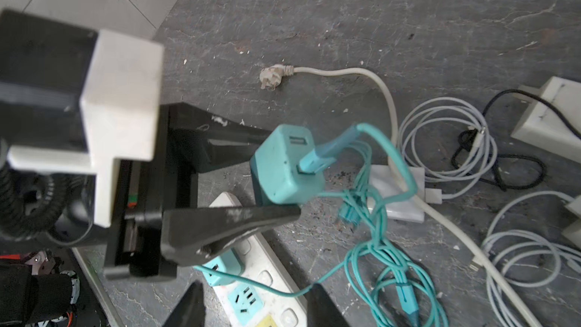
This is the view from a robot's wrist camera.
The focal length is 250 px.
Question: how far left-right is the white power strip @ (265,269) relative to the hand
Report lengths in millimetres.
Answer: 13 millimetres to the right.

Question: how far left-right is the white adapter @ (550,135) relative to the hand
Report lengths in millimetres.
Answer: 259 millimetres to the right.

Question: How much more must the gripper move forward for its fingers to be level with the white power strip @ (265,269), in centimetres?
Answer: Close to 13.2 centimetres.

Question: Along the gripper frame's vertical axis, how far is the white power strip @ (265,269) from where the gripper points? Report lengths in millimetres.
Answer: You'd move 149 millimetres down.

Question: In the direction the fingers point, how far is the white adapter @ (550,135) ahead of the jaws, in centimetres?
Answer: 13.5 centimetres more.

